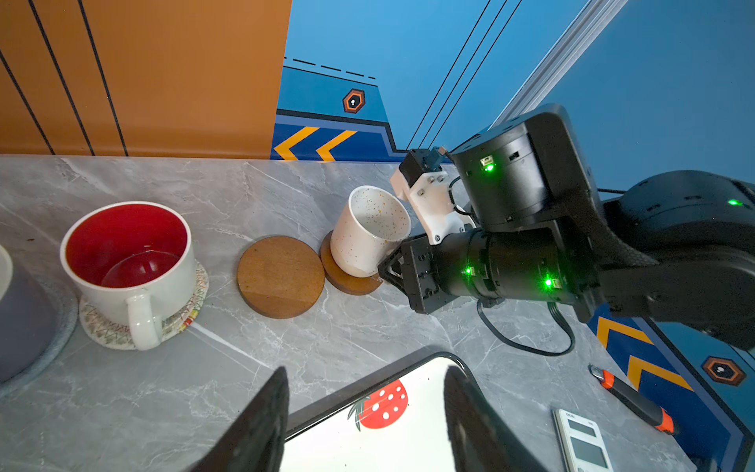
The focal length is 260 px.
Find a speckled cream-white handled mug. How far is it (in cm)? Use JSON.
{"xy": [365, 213], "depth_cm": 38.8}
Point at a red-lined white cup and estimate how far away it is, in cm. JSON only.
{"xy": [127, 249], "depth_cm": 26.9}
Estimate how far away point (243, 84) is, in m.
0.381
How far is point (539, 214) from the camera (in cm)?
16.6
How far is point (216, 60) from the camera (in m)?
0.345
